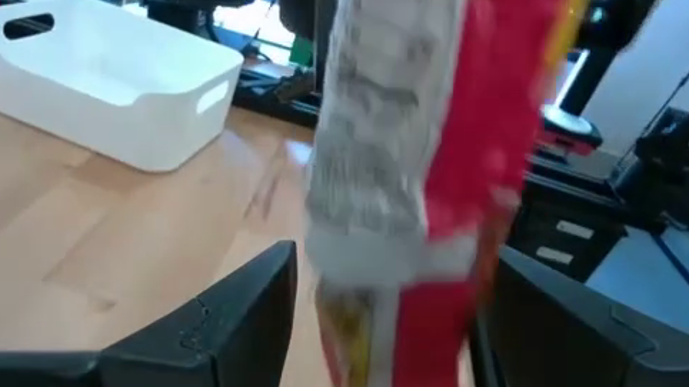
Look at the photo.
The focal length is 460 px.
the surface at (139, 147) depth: 39.2 cm.
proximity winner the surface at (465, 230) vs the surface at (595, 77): The surface at (465, 230).
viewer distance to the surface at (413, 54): 6.8 cm.
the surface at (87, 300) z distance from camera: 28.2 cm.
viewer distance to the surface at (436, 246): 7.7 cm.
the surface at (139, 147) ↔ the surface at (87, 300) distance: 15.3 cm.
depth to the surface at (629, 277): 208.7 cm.
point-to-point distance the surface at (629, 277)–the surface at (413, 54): 242.1 cm.
